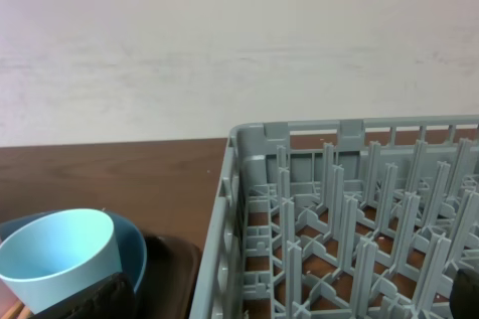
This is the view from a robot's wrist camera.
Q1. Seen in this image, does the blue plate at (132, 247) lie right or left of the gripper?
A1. left

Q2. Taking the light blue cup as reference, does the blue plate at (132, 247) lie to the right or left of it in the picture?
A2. right

